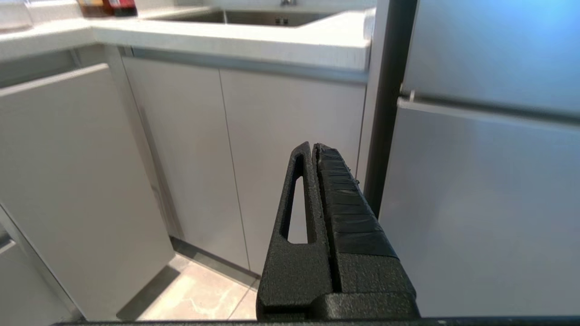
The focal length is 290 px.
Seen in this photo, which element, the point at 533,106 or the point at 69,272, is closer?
the point at 533,106

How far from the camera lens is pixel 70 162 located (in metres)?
0.631

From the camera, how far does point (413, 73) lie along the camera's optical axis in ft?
1.209

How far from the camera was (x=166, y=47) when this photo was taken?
1.978 ft

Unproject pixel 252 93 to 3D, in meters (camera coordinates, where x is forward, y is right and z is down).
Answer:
(0.584, -0.079, -0.145)

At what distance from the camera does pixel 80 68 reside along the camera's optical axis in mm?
709

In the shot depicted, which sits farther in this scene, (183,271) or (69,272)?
(183,271)

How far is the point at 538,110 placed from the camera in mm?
324

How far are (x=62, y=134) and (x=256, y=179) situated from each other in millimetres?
423

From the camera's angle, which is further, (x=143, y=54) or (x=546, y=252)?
(x=143, y=54)

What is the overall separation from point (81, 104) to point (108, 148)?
0.120 metres

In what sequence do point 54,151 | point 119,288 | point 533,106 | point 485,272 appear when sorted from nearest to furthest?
point 533,106, point 485,272, point 54,151, point 119,288

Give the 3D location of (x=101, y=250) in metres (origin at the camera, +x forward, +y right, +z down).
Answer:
(0.743, -0.490, 0.219)

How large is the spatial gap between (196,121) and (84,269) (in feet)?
1.529

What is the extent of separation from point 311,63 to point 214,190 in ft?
1.543

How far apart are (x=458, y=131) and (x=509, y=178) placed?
86 millimetres

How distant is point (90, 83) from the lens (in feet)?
2.069

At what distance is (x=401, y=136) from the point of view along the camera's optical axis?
41.1cm

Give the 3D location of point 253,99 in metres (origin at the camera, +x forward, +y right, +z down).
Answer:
(0.591, -0.077, -0.134)

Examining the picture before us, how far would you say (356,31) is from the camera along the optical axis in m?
0.502

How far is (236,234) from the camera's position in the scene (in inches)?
34.02

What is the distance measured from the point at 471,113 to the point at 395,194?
162mm

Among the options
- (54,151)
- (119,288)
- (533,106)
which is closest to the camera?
(533,106)
